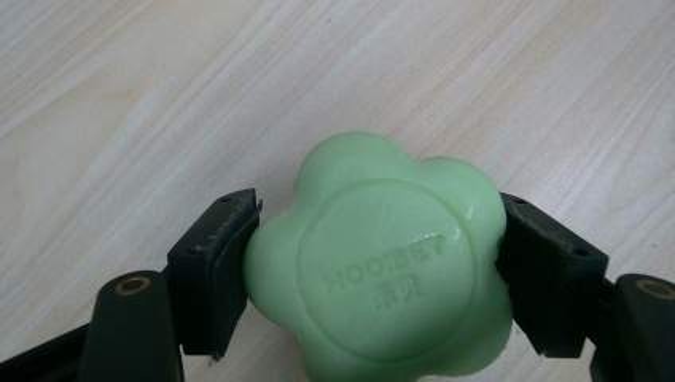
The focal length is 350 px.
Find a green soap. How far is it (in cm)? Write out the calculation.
Location: (371, 274)
Edge pixels: (244, 259), (495, 253)
Apparent size = sqrt((495 - 244)^2 + (259 - 253)^2) = 251 px
Real size ≈ 5.8 cm
Depth = focal length * real size / apparent size = 350 * 5.8 / 251 = 8.1 cm
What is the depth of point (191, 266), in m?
0.068
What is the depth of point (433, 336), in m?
0.076
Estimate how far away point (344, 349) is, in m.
0.075
